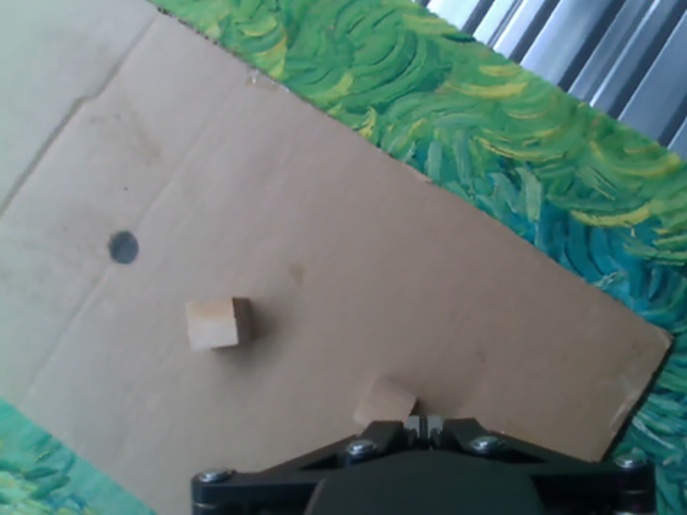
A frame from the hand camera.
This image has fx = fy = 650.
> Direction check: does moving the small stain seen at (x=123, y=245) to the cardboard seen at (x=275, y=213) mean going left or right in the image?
right
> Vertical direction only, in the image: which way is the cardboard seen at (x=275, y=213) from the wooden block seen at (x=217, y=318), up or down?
up
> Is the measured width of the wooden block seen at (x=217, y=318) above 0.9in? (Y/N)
Y
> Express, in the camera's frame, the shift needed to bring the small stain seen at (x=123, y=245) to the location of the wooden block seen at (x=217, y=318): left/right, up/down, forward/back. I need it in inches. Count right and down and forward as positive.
3.0, 1.9, -1.5
